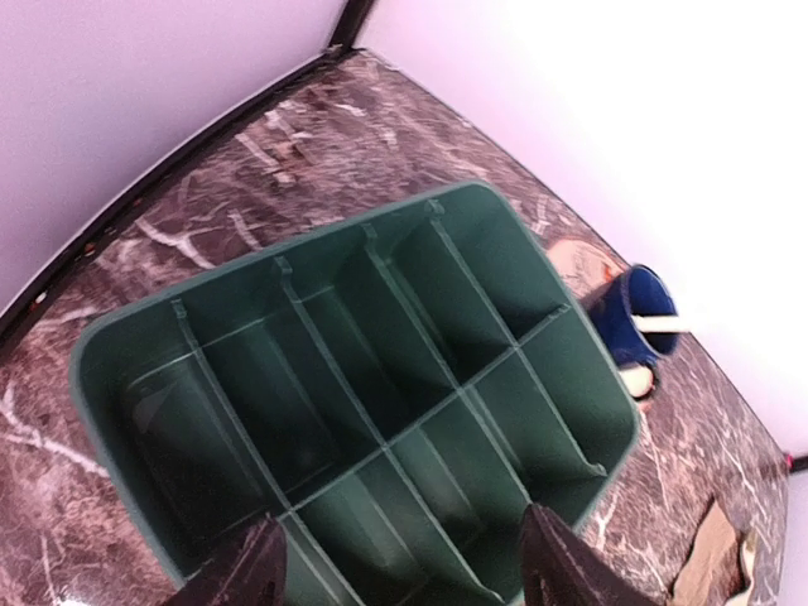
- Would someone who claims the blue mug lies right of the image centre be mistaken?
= no
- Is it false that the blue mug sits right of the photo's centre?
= no
